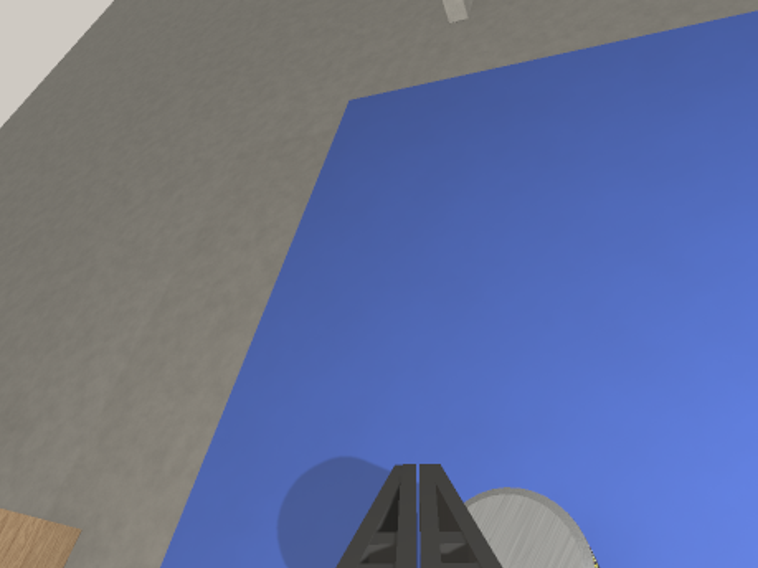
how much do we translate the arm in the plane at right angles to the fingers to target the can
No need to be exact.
I'd say 0.05 meters right and 0.07 meters down.
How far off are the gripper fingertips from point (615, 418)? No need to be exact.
0.25 meters from the fingertips.
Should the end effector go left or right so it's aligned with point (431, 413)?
Right, judging by the image.
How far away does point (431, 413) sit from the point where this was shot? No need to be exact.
Maybe 0.39 meters.
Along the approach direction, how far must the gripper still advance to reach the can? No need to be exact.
Looks like 0.06 meters.
